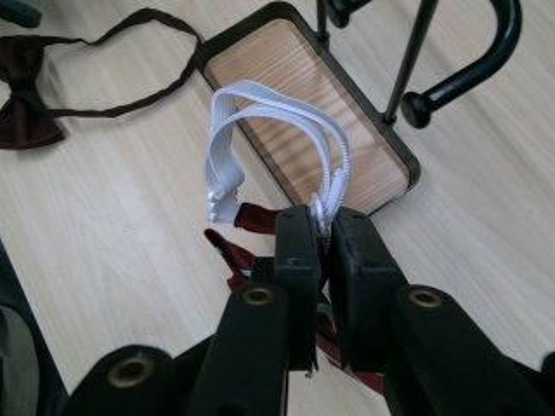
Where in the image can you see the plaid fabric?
(231, 252)

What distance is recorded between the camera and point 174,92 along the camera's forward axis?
34.5cm

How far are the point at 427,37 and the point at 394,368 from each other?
34.5cm

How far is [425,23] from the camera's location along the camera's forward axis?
0.597 feet

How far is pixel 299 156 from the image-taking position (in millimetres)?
315

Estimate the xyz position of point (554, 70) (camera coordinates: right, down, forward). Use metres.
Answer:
(0.240, -0.120, 0.321)

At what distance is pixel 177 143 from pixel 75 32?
6.33 inches

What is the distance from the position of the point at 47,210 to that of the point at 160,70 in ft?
0.53

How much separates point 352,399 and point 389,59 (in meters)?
0.29

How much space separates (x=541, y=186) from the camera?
302mm

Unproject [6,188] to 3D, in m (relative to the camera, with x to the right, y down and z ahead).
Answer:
(-0.244, -0.018, 0.339)

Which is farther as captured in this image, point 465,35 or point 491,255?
point 465,35

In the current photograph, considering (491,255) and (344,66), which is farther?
(344,66)

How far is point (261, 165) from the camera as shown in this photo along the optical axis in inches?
12.78

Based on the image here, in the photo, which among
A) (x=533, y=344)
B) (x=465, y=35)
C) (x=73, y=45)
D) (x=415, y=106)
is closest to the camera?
(x=415, y=106)

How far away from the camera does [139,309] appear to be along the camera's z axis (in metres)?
0.31

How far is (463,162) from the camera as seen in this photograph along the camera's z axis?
31.2 centimetres

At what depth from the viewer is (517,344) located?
0.28m
